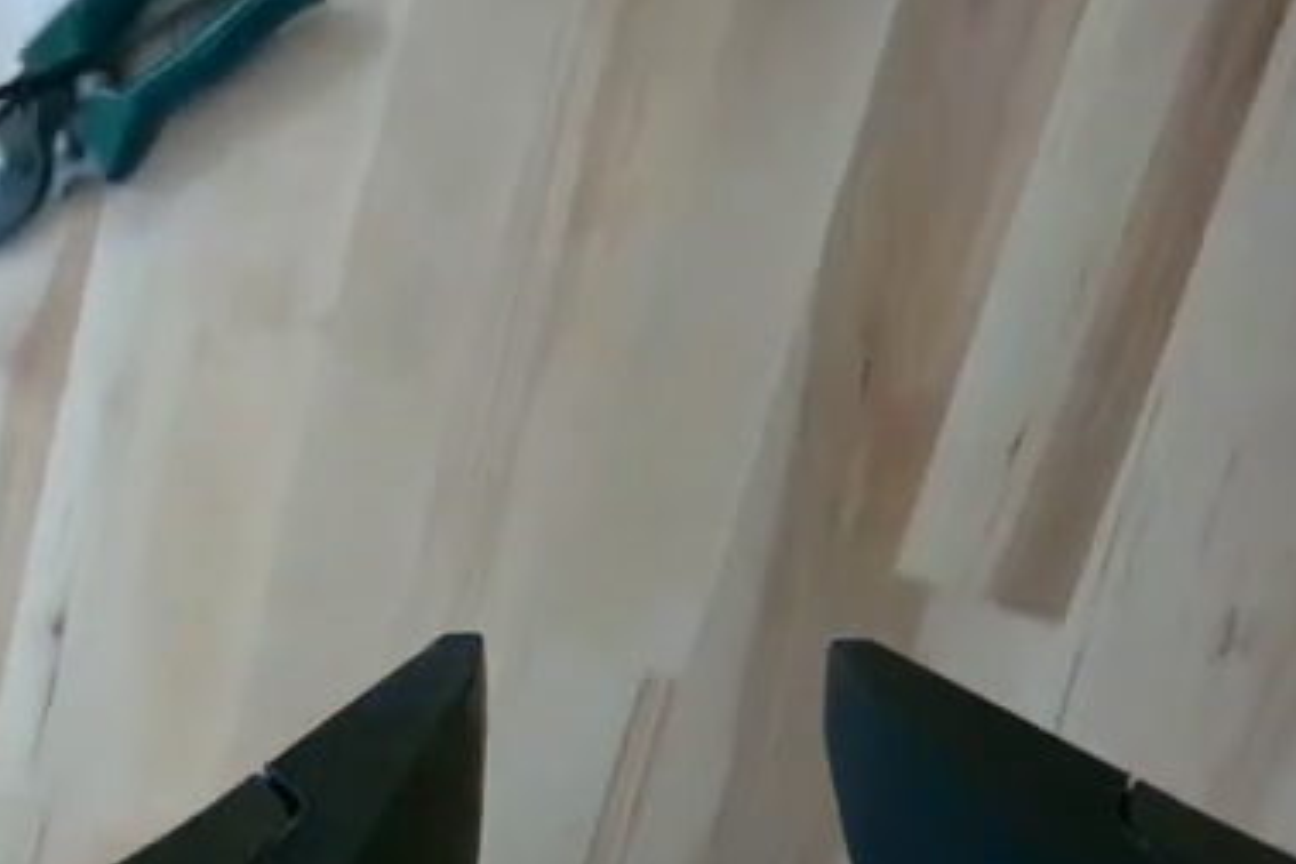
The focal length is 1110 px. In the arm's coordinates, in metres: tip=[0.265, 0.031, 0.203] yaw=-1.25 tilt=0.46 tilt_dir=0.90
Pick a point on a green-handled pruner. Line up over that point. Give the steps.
Green-handled pruner: pixel (70, 121)
Where the gripper would land: (788, 603)
Gap right in the picture ~ -0.222 m
Gap up in the picture ~ 0.152 m
Picture right, in the arm's axes = (cos(yaw), sin(yaw)) = (cos(-1.25), sin(-1.25)) = (0.315, -0.949)
Picture up, in the arm's axes = (-sin(yaw), cos(yaw)) = (0.949, 0.315)
Move = gap right * picture right + gap up * picture up = -0.222 * (0.315, -0.949) + 0.152 * (0.949, 0.315) = (0.074, 0.259) m
Goal = tip + move = (0.265, 0.031) + (0.074, 0.259) = (0.339, 0.290) m
Length of the move = sqrt(0.074**2 + 0.259**2) = 0.269 m
Lined up before the move (within 0.02 m)? 0.269 >= 0.02, so no
